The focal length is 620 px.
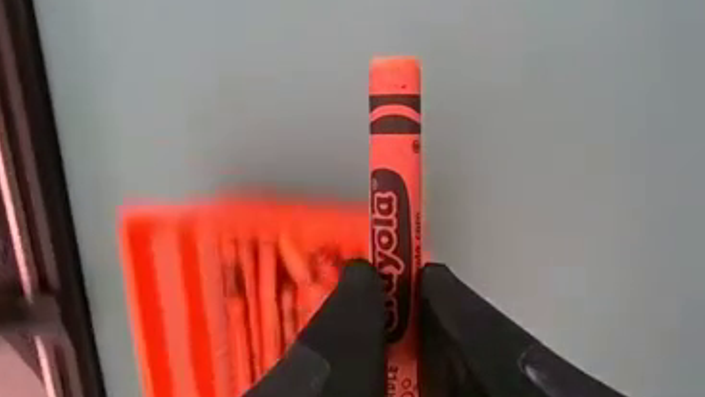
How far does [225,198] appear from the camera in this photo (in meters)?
0.280

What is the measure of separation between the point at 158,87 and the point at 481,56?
13.9 centimetres

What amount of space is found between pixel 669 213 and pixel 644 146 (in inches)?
1.07

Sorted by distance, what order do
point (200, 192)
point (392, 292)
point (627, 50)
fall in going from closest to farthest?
point (392, 292), point (627, 50), point (200, 192)

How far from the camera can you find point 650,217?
23.0 cm

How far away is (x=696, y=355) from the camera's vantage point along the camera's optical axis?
0.794 ft

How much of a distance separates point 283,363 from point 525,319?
20.6cm

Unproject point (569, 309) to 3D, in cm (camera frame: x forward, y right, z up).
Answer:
(25.1, 8.7, -4.5)

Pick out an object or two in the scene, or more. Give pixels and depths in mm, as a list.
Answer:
- orange tray [227, 298]: 271 mm
- orange crayon [394, 252]: 98 mm

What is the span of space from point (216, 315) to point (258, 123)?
8.8cm

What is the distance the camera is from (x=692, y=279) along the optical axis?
0.233 m

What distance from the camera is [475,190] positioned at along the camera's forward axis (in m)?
0.245

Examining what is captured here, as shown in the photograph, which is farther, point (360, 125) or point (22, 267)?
point (22, 267)

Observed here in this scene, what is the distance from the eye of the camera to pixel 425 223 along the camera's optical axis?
25.7 cm

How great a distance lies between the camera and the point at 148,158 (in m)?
0.284

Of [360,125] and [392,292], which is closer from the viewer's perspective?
[392,292]

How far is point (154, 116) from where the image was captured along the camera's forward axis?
0.275 metres

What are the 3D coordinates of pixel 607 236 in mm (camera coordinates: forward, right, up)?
(237, 97, -14)
